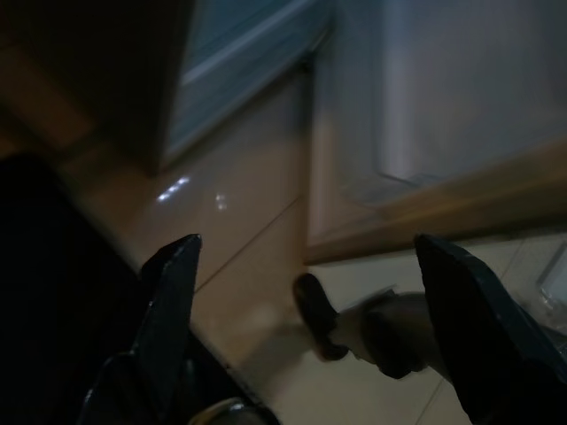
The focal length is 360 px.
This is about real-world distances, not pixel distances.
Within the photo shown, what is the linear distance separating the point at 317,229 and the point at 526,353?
644 millimetres

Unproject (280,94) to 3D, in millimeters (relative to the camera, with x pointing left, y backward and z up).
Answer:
(16, -873, 296)

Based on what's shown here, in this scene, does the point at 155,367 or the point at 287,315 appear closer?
the point at 155,367

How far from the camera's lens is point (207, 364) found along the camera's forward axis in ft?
2.136

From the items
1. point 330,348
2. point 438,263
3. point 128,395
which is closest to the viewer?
point 128,395

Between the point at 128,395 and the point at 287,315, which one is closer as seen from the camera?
the point at 128,395

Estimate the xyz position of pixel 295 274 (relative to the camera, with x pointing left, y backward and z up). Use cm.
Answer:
(-1.8, -76.4, -13.0)

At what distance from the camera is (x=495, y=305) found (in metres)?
0.073

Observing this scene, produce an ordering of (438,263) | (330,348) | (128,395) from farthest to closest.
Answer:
(330,348) > (438,263) > (128,395)

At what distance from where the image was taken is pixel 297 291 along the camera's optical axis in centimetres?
74.7

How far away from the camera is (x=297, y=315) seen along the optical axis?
2.459ft

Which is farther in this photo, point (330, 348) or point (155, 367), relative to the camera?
point (330, 348)

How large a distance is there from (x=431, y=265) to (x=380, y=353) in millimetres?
350

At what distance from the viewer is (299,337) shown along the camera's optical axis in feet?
2.441

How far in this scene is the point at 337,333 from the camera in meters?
0.567

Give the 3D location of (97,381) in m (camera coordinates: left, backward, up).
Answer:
(0.033, -0.062, -0.029)

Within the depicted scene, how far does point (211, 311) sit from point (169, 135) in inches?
14.22

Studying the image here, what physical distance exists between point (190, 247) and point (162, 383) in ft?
0.127

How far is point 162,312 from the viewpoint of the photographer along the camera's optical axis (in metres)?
0.076

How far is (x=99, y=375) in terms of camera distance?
63 millimetres

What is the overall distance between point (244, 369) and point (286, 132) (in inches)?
21.04

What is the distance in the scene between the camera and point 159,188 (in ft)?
2.307

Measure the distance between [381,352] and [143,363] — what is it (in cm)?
38.8
